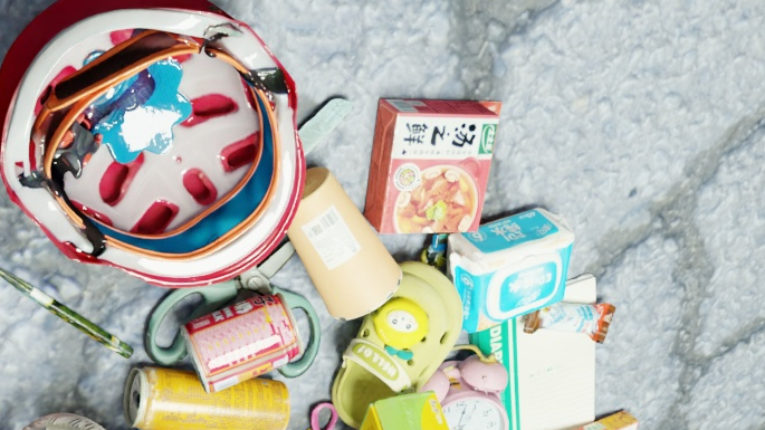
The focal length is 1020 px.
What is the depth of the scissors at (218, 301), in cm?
94.2
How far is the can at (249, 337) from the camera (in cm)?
90.6
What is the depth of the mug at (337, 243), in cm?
91.2
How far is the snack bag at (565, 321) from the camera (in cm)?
108.1
